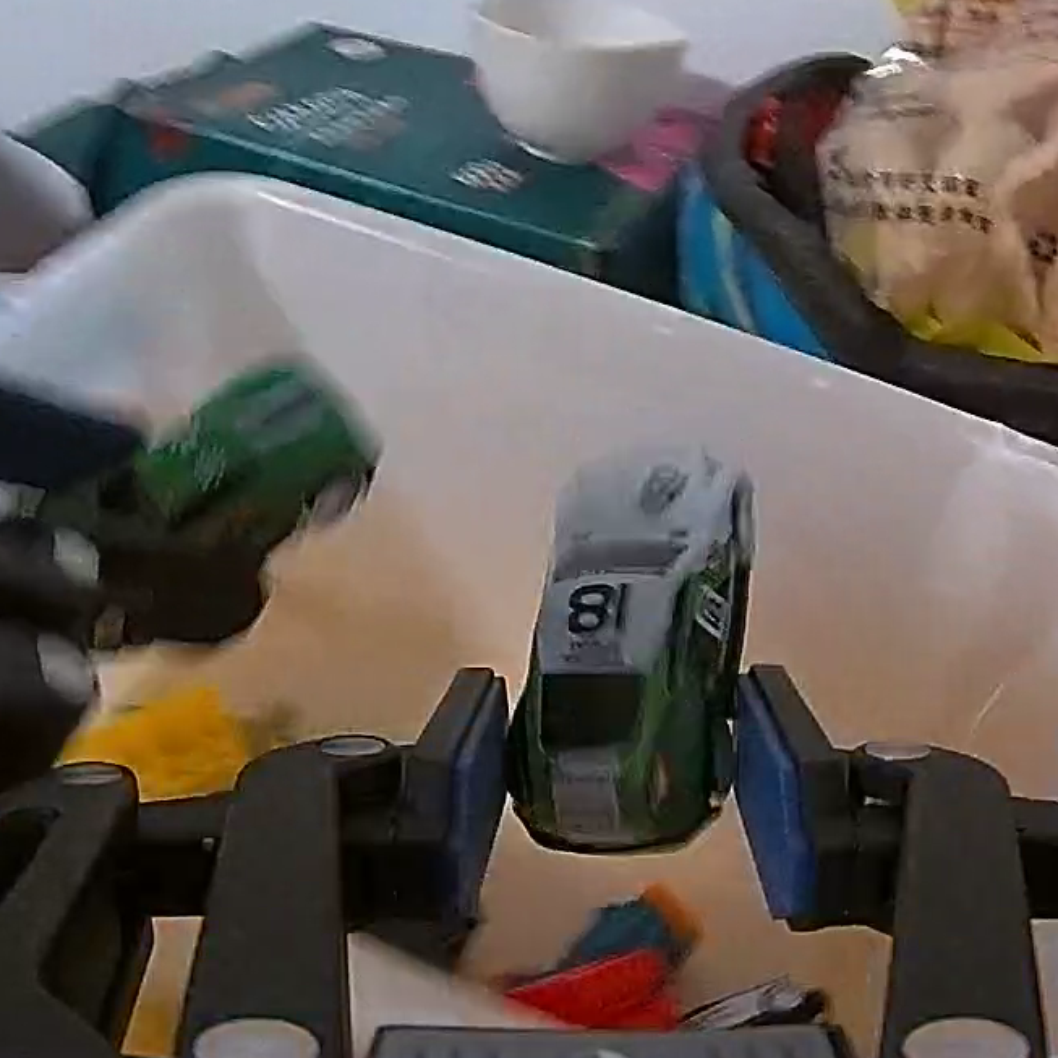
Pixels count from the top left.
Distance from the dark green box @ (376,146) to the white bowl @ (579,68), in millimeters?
roughly 97 mm
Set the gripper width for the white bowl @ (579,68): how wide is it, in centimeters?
roughly 9.3 cm
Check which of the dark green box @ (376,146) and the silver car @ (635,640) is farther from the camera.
the dark green box
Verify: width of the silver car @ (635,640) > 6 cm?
no
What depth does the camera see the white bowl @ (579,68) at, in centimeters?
roughly 49.8 cm
